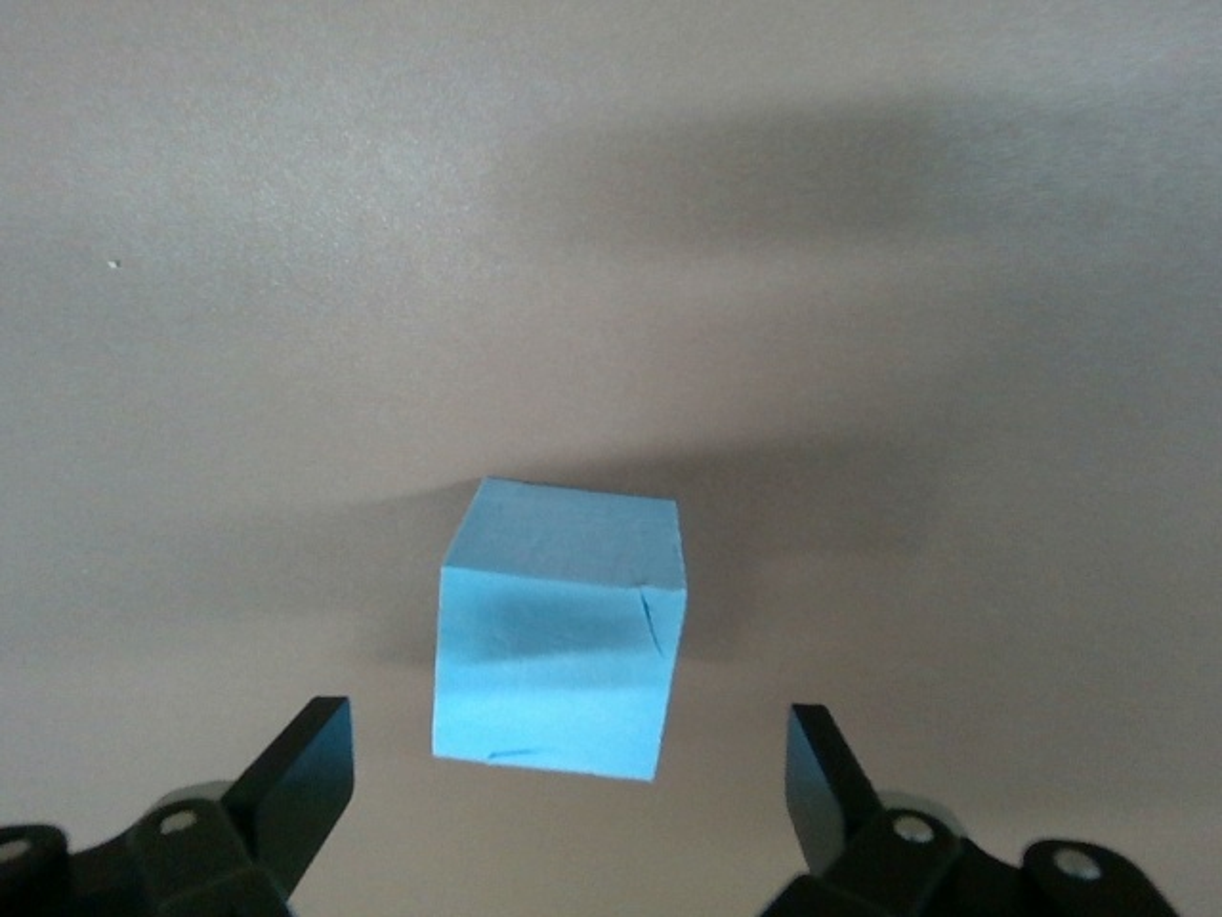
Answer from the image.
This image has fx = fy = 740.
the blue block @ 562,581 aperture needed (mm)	60
